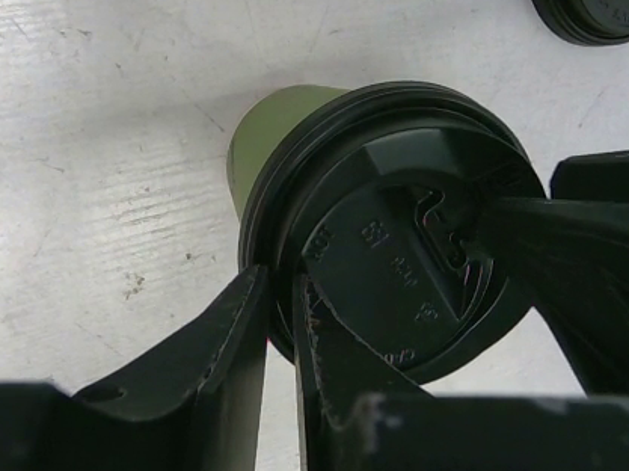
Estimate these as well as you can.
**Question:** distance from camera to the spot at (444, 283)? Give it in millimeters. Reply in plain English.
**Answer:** From the lens, the spot at (444, 283) is about 166 mm away.

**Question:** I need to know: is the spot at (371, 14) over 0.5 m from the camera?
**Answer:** no

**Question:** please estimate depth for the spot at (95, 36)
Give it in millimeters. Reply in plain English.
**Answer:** The spot at (95, 36) lies at roughly 218 mm from the camera.

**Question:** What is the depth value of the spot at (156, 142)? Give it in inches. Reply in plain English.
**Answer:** The spot at (156, 142) has a depth from the camera of 9.4 in.

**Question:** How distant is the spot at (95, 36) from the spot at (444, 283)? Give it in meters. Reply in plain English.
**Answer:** Measured point to point, the spot at (444, 283) and the spot at (95, 36) are 0.156 m apart.

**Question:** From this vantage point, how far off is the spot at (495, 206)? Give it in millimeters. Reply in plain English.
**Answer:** From the viewpoint of this photo, the spot at (495, 206) is 145 mm away.

